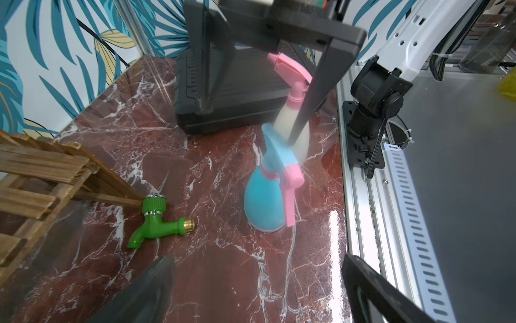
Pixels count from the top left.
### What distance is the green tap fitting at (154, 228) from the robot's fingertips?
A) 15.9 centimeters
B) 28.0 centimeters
B)

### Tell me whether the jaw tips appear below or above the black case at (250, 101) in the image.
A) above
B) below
B)

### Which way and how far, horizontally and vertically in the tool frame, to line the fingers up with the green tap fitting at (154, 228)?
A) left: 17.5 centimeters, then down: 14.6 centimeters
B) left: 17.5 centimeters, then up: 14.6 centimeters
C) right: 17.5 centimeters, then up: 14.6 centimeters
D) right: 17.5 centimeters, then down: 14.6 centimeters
A)

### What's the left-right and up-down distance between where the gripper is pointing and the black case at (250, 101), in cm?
left: 1.7 centimeters, then up: 1.5 centimeters

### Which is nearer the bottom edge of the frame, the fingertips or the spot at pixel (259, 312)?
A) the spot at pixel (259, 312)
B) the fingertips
A)

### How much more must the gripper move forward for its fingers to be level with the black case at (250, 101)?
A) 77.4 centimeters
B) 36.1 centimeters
B)

